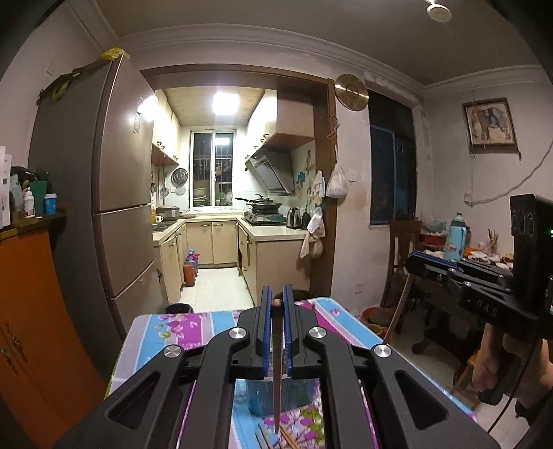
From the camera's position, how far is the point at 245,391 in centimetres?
37.9

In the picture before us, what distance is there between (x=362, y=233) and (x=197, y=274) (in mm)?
2309

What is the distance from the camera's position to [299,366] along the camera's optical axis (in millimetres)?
63

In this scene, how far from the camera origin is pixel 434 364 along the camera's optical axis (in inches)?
41.27

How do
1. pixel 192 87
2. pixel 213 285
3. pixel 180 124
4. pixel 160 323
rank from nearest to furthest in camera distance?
pixel 160 323
pixel 192 87
pixel 213 285
pixel 180 124

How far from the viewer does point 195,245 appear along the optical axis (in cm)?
302.2

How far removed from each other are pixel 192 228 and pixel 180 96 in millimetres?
1852

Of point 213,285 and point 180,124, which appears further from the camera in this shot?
point 180,124

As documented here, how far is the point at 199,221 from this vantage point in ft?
9.80

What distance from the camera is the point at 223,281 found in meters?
2.73

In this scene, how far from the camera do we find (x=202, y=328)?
23.94 inches

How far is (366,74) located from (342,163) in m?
1.03

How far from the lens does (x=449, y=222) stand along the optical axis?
172.2 cm

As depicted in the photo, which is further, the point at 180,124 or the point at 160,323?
the point at 180,124

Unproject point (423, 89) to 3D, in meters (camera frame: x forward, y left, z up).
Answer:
(1.596, -1.745, 1.710)

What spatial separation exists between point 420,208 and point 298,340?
8.309 feet

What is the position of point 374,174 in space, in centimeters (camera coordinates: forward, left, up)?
(171.9, -88.9, 54.2)

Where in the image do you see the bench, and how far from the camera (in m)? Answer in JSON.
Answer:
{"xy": [166, 332], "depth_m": 0.561}
